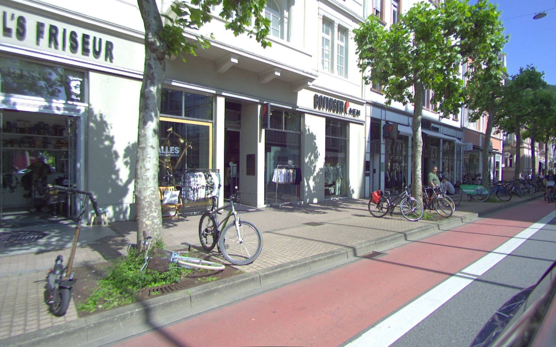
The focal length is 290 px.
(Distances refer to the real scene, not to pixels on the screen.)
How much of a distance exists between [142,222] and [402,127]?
15.3 m

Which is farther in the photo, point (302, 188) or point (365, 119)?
point (365, 119)

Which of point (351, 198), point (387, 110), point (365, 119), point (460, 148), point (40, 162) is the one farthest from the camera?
point (460, 148)

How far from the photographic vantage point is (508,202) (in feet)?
46.2

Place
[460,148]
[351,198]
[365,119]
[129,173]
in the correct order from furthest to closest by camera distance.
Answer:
[460,148], [365,119], [351,198], [129,173]

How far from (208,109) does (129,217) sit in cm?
430

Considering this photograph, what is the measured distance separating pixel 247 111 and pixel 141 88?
759 cm

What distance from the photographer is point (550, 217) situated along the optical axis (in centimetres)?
984

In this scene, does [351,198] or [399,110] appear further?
[399,110]

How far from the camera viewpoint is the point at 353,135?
48.8 ft

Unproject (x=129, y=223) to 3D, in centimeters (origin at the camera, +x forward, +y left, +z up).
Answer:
(753, 379, -133)

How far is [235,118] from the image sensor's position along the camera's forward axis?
11.9 m

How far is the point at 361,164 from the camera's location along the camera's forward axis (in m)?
15.4

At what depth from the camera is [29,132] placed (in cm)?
995

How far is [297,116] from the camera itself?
12.8 meters

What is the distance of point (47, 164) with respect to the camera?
927 centimetres

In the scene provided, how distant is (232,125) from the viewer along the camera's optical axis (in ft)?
37.7

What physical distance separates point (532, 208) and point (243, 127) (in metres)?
12.8

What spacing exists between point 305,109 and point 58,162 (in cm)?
1020

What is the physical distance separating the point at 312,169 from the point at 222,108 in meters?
4.63

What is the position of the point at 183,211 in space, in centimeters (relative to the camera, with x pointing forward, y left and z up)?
(871, 276, -122)

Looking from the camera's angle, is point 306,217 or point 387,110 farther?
point 387,110

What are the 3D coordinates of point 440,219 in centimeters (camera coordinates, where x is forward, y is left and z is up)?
(881, -508, -145)
